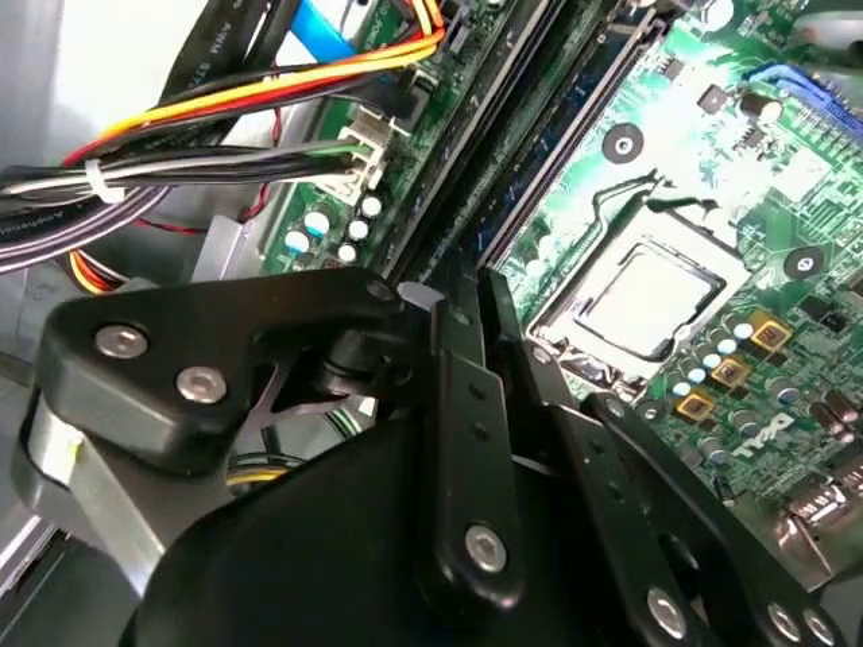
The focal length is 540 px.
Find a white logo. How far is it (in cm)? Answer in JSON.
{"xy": [784, 421], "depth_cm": 20.8}
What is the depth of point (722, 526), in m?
0.092
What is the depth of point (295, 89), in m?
0.109
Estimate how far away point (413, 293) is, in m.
0.125
